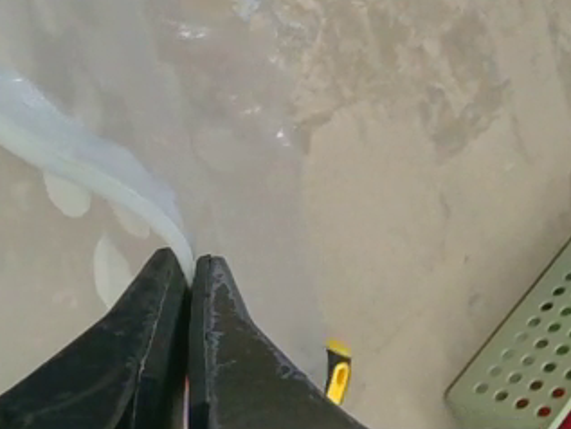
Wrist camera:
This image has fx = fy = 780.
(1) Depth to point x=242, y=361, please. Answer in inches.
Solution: 3.6 in.
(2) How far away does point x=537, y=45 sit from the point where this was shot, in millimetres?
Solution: 534 mm.
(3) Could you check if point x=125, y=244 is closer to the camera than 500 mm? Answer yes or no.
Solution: Yes.
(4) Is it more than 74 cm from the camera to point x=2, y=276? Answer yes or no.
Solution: No.
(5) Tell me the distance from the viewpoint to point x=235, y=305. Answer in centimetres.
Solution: 11.1 cm.
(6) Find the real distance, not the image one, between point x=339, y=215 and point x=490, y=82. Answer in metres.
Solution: 0.147 m.
